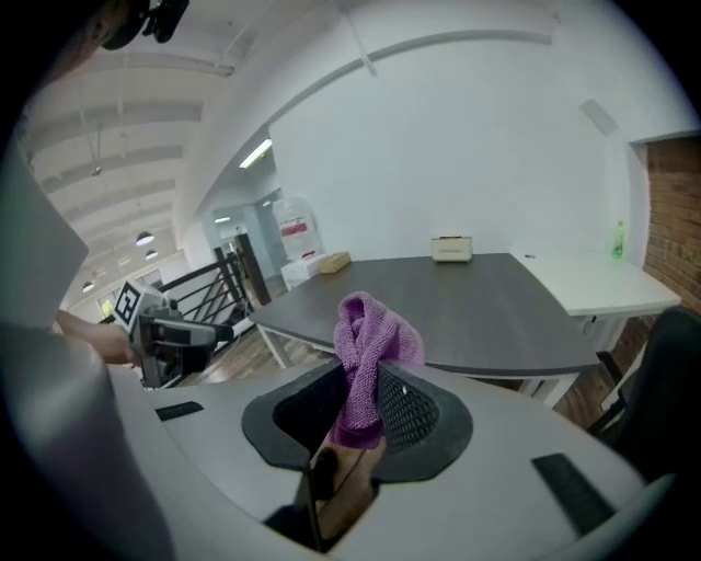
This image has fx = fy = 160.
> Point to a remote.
No remote visible.
> What's the z-distance of the cloth near x=367, y=356 from the camera? Measure in inches. Leave out the unit.
3.9
